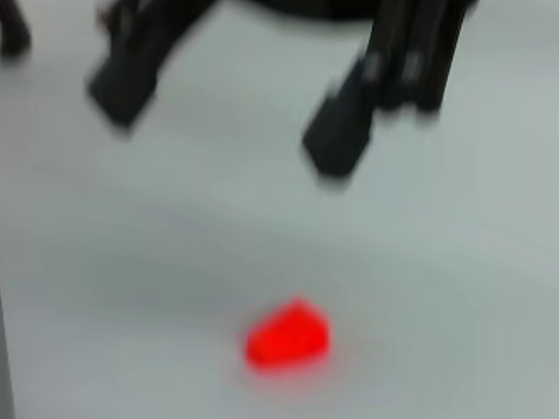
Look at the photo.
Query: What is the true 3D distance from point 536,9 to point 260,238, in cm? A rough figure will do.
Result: 27 cm
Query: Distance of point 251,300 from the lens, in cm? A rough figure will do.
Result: 45 cm
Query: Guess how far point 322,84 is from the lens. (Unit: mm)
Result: 571 mm
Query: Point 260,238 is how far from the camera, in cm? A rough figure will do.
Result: 48 cm
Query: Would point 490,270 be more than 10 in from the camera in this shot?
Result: yes
